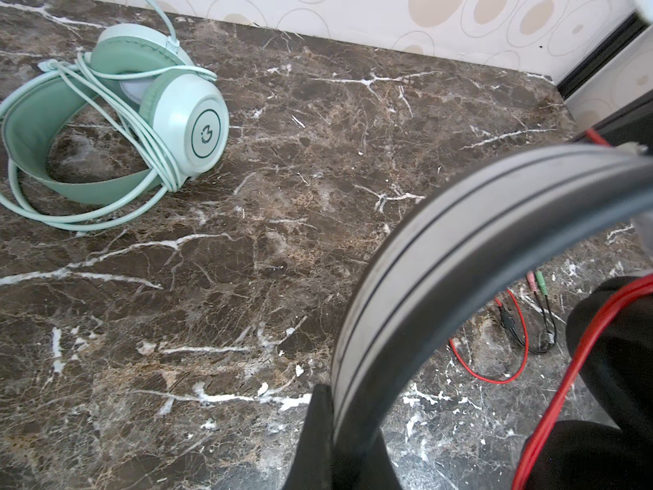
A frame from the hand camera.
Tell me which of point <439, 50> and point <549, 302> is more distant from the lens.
point <439, 50>
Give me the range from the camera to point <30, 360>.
0.254 meters
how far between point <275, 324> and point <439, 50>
0.594 meters
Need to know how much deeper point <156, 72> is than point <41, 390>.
0.040 meters
